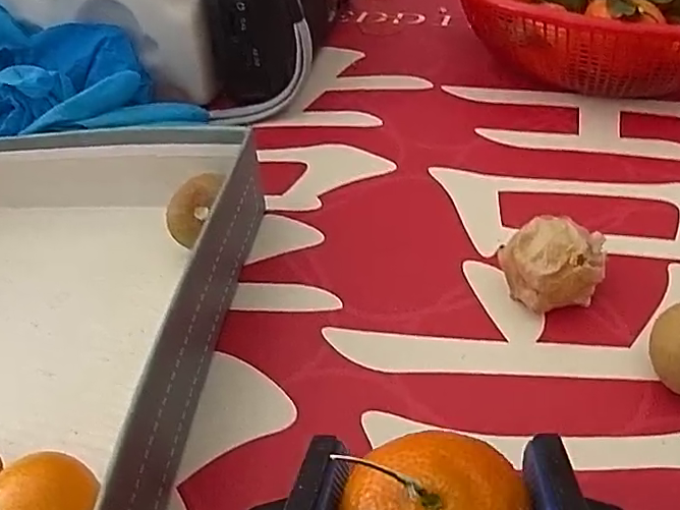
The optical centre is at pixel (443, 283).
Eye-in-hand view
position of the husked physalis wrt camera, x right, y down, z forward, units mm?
(34, -9, 177)
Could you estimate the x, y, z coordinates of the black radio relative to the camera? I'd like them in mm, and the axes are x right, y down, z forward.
(-68, -127, 241)
